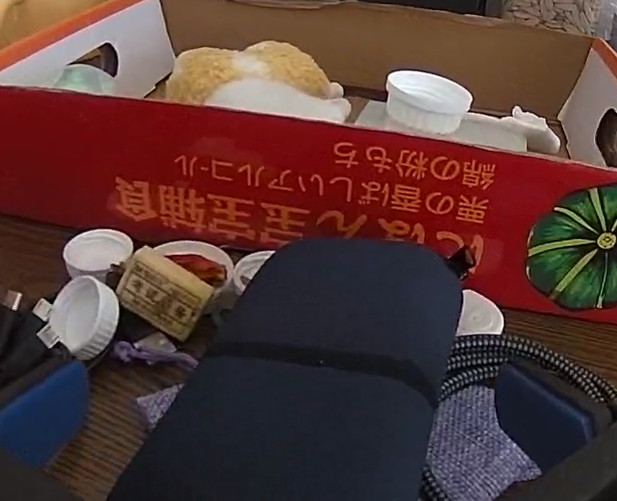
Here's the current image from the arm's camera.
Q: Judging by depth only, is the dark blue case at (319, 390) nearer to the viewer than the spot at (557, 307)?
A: yes
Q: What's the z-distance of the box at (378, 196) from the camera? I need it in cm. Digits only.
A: 23.3
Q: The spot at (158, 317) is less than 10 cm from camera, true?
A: no
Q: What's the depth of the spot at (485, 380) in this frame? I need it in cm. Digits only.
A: 20.4
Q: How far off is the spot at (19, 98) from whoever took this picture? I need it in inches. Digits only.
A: 9.6
